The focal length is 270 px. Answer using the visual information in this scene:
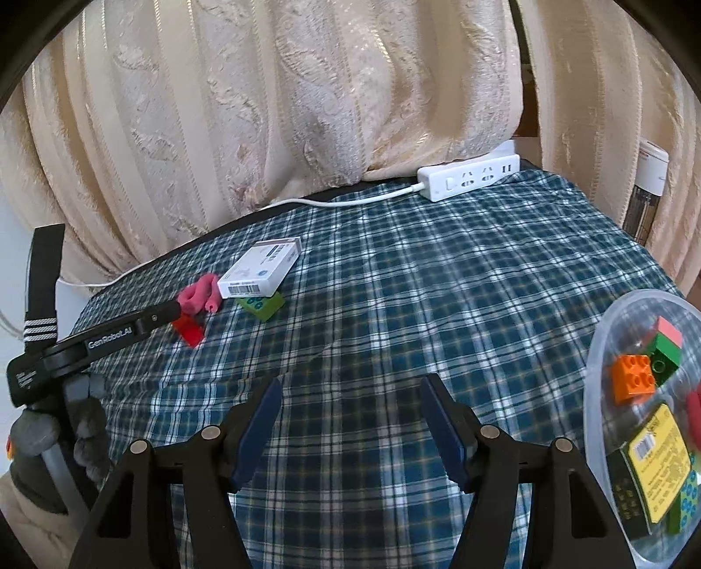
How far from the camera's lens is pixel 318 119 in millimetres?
288

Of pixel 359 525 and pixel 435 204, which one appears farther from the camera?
pixel 435 204

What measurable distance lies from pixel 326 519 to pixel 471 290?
0.205m

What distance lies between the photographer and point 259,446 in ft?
0.265

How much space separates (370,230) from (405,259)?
0.076 metres

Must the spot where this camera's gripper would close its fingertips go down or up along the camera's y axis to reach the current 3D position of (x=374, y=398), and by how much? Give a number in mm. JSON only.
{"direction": "down", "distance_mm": 24}

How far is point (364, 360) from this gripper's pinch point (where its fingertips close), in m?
0.068

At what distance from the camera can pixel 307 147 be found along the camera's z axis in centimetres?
33.8

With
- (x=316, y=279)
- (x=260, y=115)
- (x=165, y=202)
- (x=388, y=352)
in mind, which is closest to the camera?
(x=388, y=352)

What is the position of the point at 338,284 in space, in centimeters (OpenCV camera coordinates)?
(-1.3, -2.3, 26.5)

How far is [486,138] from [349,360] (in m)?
0.327

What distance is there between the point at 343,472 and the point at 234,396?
112 millimetres

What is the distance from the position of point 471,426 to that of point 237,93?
0.477 m

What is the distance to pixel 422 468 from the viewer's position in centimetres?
13.5

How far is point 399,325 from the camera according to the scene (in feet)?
0.695

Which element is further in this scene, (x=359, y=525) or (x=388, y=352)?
(x=388, y=352)

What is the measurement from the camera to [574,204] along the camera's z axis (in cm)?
26.9

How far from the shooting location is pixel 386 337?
0.678 ft

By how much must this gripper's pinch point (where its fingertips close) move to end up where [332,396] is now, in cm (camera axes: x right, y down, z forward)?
(-1.5, 2.6, 5.4)

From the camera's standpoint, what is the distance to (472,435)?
0.070m

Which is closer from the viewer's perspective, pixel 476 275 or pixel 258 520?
pixel 258 520

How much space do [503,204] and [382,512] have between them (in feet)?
1.173

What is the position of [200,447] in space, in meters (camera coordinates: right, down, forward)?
(-0.046, 0.042, 0.064)

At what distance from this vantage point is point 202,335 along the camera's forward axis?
0.862 feet

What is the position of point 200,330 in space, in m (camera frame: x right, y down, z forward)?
(-0.164, 0.025, 0.258)

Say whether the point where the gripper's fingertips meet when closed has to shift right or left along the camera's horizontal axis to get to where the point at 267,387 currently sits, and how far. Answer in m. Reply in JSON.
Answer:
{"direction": "left", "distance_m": 0.035}

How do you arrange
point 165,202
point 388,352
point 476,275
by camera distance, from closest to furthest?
point 388,352
point 476,275
point 165,202
